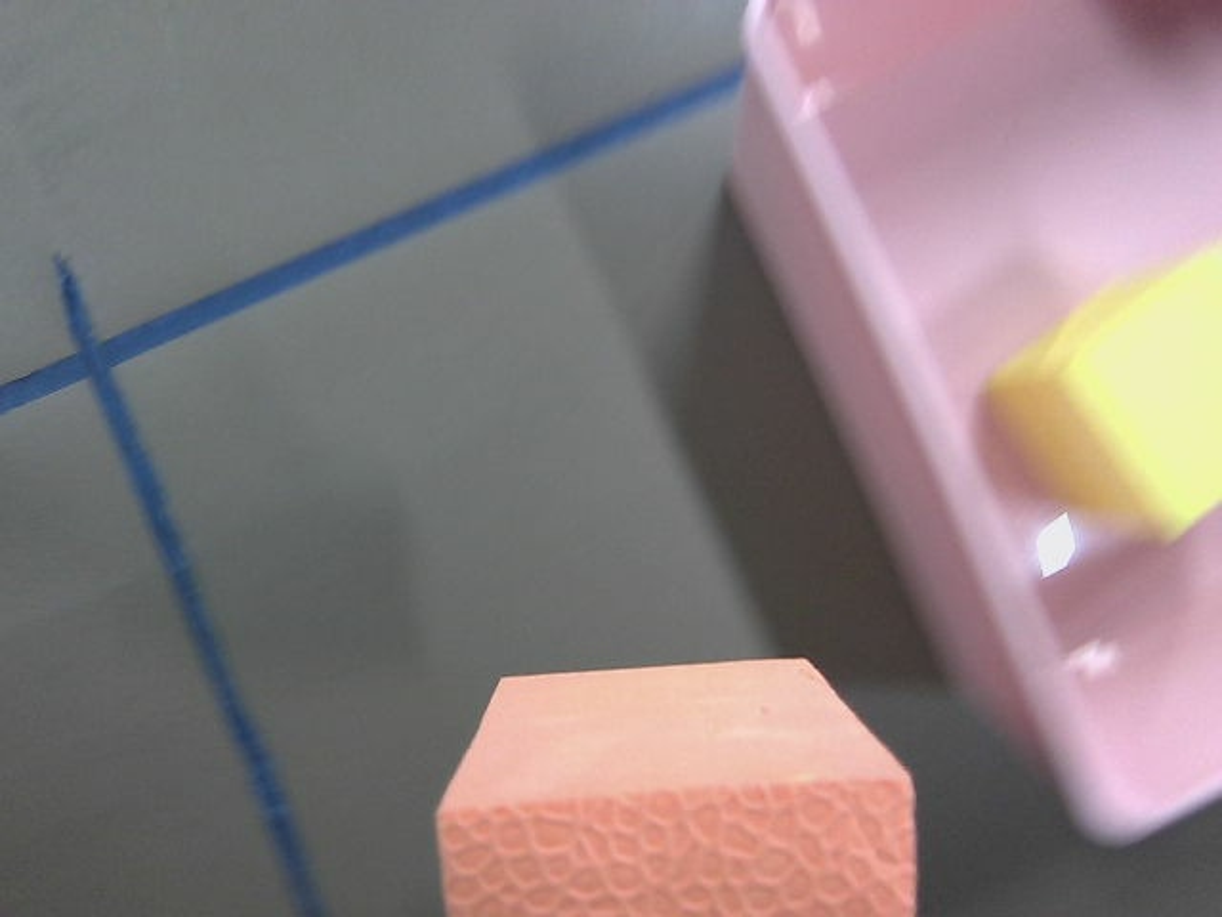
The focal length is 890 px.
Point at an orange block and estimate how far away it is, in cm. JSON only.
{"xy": [722, 788], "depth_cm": 11.3}
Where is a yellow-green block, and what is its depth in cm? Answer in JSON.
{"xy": [1110, 405], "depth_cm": 27.5}
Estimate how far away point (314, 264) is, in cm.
33.1
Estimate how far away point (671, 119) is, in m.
0.334
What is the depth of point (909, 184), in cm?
33.4
